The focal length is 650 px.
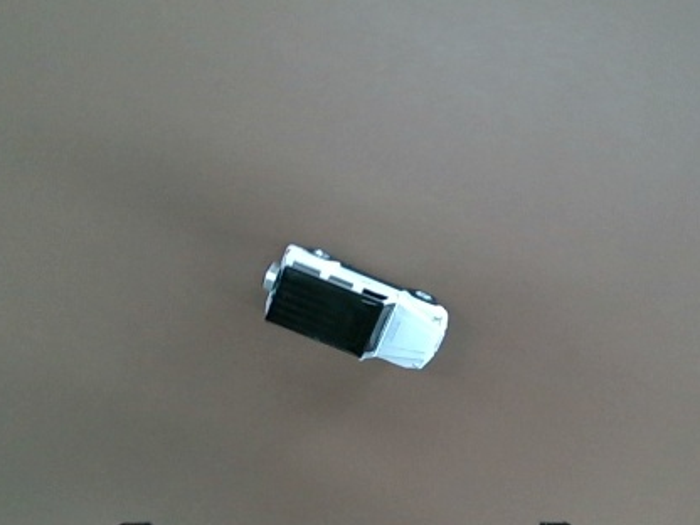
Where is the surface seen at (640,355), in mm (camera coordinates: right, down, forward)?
(215, 69, 467)

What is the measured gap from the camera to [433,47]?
431mm

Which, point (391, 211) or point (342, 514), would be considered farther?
point (342, 514)

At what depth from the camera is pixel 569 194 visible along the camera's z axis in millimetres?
446

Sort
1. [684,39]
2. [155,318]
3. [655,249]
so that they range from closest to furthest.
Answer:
[684,39] → [655,249] → [155,318]

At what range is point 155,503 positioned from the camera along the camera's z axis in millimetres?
519

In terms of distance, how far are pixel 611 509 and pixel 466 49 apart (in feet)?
1.195

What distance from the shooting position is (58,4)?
441 millimetres

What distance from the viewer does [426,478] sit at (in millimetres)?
500

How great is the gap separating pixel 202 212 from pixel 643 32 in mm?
320

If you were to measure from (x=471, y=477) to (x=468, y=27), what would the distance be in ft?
1.078

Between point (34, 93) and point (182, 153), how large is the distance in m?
0.105

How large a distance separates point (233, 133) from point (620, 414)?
350 millimetres

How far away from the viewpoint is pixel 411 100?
1.444 ft

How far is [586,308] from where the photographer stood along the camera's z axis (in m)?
0.463

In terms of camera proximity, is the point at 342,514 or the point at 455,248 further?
the point at 342,514

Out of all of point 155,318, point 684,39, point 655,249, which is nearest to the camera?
point 684,39

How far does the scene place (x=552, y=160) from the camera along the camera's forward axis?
442 millimetres

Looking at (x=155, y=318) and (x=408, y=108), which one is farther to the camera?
(x=155, y=318)

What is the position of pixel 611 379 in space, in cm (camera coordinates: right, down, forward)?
(19.6, 8.7, 47.3)

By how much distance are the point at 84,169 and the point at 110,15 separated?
0.103 m

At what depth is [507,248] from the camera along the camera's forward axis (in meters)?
0.458

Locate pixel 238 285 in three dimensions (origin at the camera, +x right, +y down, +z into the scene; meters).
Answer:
(-0.080, 0.017, 0.477)
